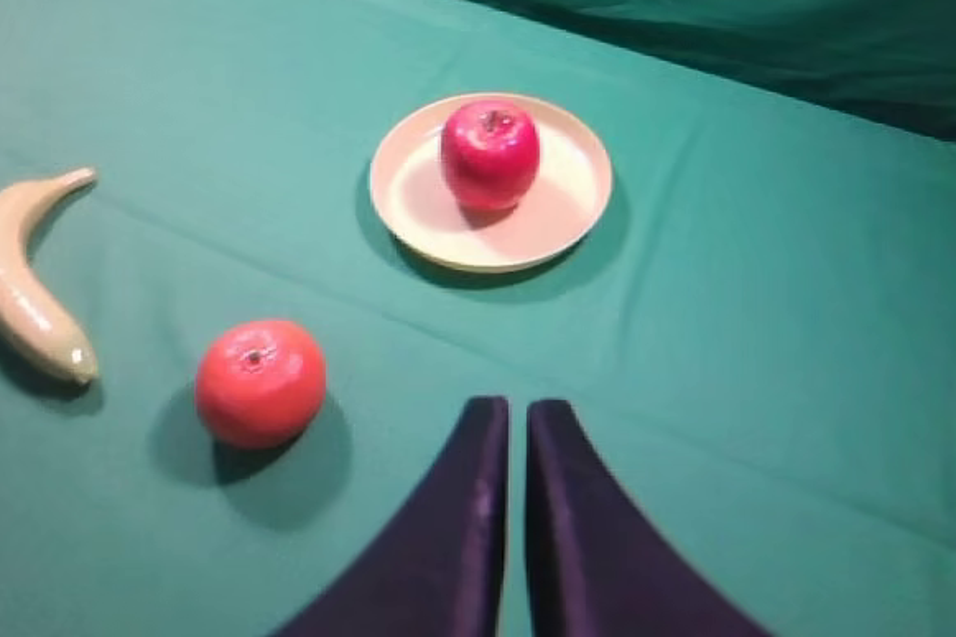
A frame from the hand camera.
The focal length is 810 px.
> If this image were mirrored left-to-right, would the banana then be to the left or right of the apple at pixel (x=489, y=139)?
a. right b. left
a
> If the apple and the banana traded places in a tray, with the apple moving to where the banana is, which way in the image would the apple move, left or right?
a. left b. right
a
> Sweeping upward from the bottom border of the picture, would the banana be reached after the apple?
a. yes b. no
b
